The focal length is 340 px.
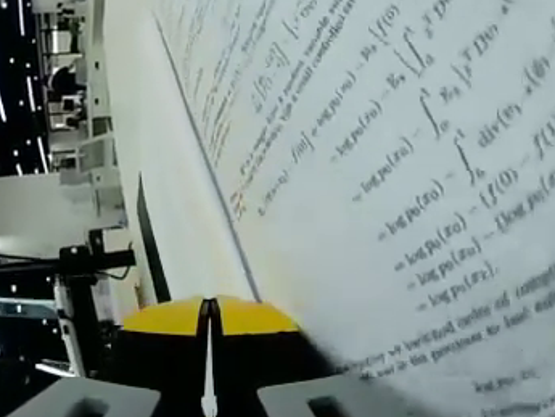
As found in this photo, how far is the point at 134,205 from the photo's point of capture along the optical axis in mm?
460

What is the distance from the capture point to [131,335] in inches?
3.14

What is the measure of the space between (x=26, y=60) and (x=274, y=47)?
6239 mm

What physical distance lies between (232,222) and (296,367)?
0.061 meters

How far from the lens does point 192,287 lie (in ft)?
0.671

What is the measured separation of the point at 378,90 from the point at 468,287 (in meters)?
0.038

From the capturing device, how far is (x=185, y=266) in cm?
21.1

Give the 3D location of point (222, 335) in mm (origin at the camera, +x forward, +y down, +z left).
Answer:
(89, 36, 14)

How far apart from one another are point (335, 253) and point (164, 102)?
168 millimetres

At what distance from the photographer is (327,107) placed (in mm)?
72

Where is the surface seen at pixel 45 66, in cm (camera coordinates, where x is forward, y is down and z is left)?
(433.2, -230.2, 381.5)

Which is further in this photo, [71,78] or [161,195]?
[71,78]

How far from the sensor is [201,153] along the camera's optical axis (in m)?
0.143

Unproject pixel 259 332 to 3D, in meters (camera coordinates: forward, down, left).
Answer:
(0.092, 0.035, 0.004)

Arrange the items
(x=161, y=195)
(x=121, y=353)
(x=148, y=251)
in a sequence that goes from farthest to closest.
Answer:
(x=148, y=251) → (x=161, y=195) → (x=121, y=353)

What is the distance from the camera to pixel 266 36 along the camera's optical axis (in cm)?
8.6

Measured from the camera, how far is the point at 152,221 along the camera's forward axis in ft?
1.070

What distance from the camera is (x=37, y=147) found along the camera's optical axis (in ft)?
15.093

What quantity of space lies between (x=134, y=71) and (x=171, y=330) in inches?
13.81

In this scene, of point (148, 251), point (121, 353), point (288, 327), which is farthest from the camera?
point (148, 251)

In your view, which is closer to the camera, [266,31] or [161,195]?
[266,31]

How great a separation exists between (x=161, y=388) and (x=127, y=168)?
1.539 feet

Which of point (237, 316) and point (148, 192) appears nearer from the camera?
point (237, 316)
